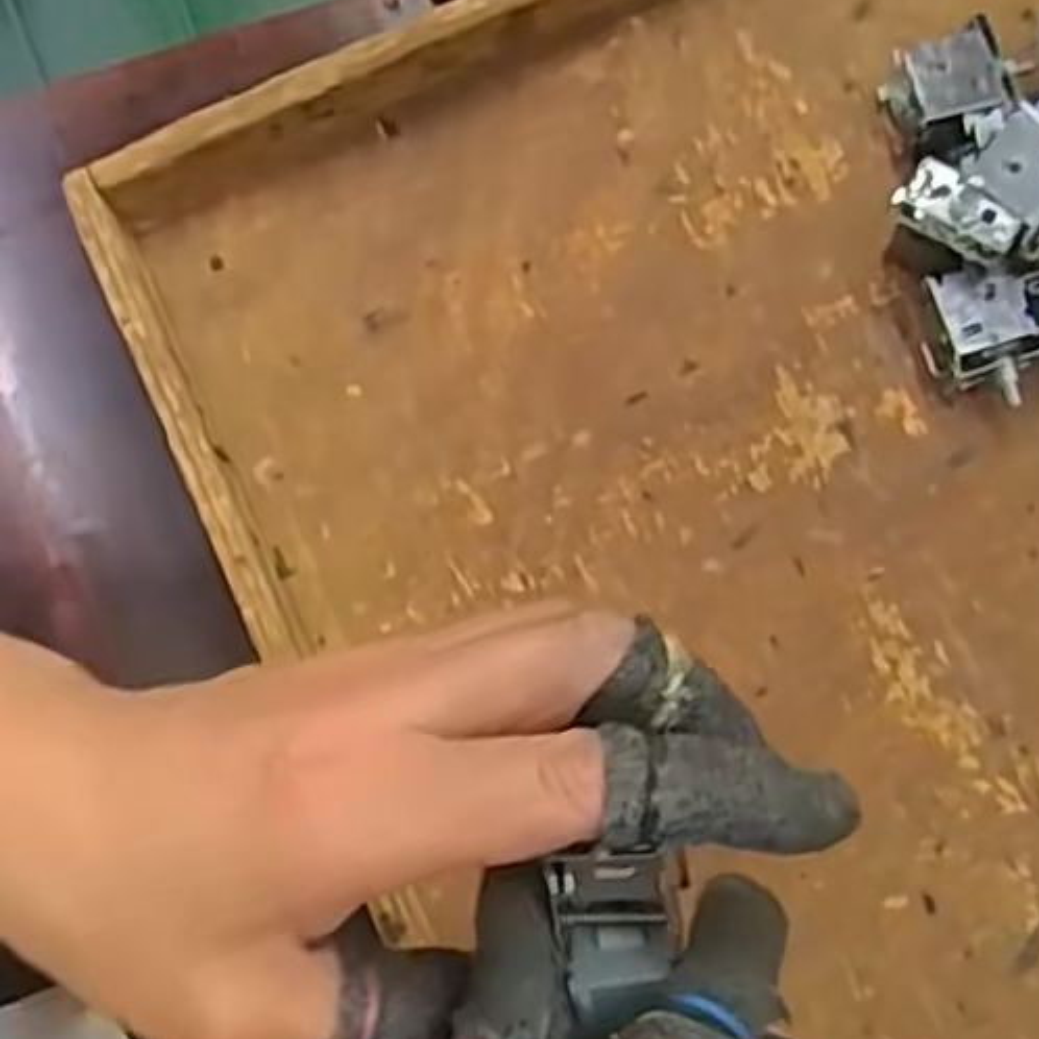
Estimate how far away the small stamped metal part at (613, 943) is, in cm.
24.1
